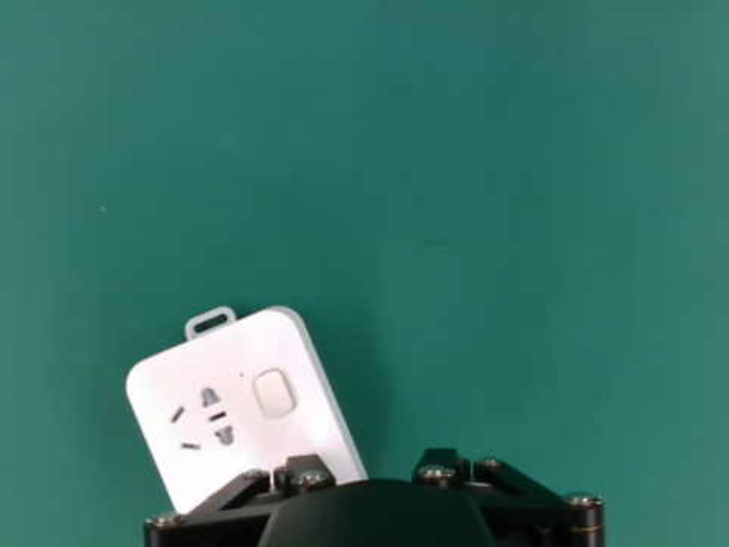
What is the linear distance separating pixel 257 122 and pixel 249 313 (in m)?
0.085

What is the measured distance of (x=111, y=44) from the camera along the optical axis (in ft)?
1.007

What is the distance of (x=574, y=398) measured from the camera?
11.91 inches

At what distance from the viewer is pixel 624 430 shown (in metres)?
0.302

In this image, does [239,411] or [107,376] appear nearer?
[239,411]

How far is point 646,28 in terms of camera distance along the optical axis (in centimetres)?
30.0

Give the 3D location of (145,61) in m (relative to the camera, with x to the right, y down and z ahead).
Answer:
(-0.096, -0.093, 0.307)

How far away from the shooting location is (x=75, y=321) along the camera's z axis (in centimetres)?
30.8

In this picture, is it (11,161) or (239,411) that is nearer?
(239,411)

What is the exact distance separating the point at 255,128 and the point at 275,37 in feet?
0.133

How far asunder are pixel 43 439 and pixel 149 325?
0.069 metres

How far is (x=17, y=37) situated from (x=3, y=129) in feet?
0.135

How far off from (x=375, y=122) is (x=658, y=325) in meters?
0.154

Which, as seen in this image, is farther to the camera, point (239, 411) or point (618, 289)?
point (618, 289)

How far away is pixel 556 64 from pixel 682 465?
0.609 feet

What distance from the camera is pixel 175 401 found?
0.912ft

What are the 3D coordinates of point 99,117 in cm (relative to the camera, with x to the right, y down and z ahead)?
(-11.7, -6.8, 30.7)

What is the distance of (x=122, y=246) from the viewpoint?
0.308m

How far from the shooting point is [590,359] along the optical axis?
0.302m

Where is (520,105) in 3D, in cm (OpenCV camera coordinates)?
(6.9, -7.4, 30.2)

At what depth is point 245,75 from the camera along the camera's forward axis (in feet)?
1.002
